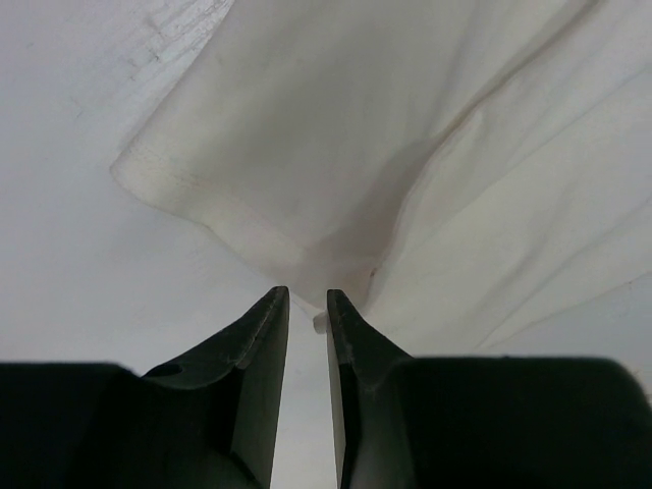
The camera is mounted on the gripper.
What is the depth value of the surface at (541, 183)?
About 17.5 centimetres.
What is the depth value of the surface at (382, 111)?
About 15.8 centimetres.
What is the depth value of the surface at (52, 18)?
About 14.2 centimetres.
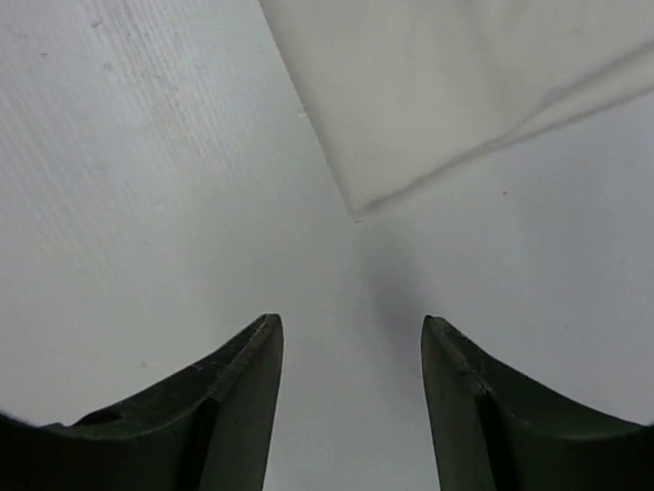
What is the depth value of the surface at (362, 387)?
About 25.2 centimetres.
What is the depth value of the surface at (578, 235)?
About 22.8 centimetres.
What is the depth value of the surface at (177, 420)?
About 7.2 centimetres.
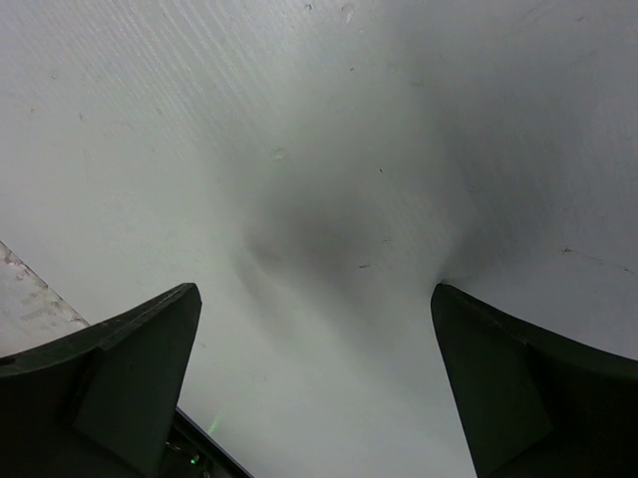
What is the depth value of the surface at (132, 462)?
About 9.6 centimetres.
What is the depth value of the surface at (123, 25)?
About 11.9 centimetres.
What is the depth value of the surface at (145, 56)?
About 12.3 centimetres.
